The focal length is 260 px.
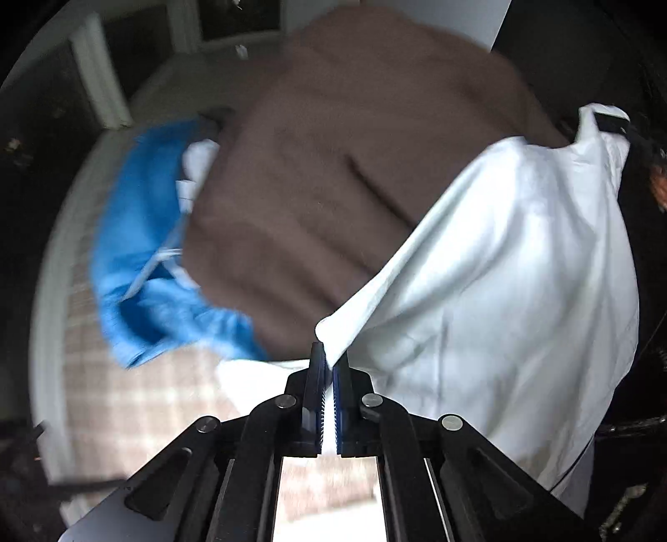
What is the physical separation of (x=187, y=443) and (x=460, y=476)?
75 mm

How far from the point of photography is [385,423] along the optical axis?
6.5 centimetres

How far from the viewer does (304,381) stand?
93 mm

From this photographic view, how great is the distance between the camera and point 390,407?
0.073 m

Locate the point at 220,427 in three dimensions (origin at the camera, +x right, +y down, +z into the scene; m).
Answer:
(-0.035, 0.047, 0.066)

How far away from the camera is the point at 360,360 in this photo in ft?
0.448

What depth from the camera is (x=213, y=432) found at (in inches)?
2.40

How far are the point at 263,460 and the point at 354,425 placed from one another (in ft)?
0.103

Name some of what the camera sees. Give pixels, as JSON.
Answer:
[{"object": "white garment", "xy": [500, 267]}, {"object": "brown cloth", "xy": [354, 166]}]

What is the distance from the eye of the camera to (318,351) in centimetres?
11.0

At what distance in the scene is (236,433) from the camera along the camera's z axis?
67 mm

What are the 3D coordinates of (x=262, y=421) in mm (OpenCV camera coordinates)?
(-20, 42, 66)

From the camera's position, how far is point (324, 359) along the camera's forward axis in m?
0.106

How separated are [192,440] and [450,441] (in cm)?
7.4

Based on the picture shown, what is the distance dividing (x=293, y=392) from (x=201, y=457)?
0.042 metres
